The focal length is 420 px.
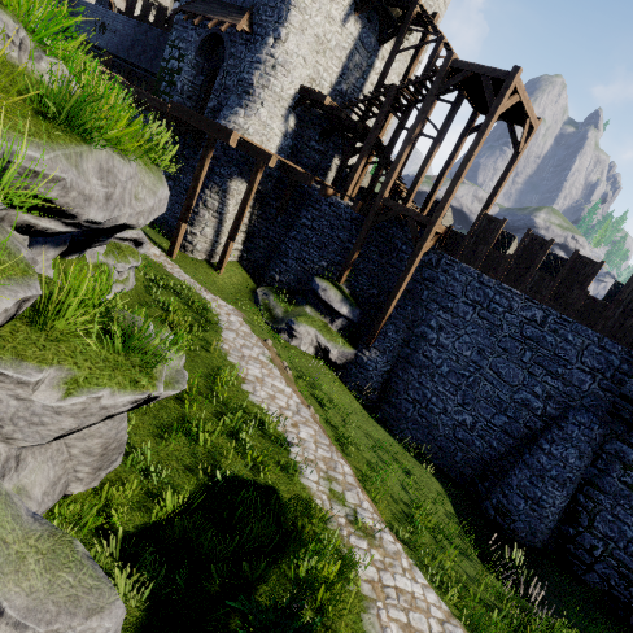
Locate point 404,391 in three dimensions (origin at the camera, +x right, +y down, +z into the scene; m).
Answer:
(4.03, 3.44, 18.45)

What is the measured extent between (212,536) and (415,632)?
11.6 ft

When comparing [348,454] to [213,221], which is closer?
[348,454]

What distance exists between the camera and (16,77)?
5.20 metres

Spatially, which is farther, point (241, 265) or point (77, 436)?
point (241, 265)

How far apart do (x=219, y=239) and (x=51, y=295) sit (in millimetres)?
16053

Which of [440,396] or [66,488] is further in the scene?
[440,396]

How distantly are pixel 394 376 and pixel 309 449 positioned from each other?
1014cm

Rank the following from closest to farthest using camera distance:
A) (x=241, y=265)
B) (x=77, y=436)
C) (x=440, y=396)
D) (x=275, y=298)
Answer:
1. (x=77, y=436)
2. (x=440, y=396)
3. (x=275, y=298)
4. (x=241, y=265)

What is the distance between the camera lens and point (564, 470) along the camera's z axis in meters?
13.3

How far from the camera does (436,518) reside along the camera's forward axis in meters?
12.2

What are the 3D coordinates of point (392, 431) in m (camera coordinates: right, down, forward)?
(3.38, 5.11, 17.76)

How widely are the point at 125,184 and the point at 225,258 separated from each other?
1412 cm

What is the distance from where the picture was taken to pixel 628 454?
13.0m

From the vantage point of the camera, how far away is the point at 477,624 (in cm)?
703

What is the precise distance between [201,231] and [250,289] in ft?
11.5

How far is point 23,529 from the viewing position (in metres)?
3.08

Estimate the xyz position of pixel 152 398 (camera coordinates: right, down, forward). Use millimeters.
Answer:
(-2105, 1089, 5485)

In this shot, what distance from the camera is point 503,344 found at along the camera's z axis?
15.9 metres

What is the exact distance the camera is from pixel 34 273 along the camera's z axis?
4610mm

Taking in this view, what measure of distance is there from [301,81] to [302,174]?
4.42 metres

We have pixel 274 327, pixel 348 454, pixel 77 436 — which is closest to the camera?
pixel 77 436

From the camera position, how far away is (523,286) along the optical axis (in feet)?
51.1
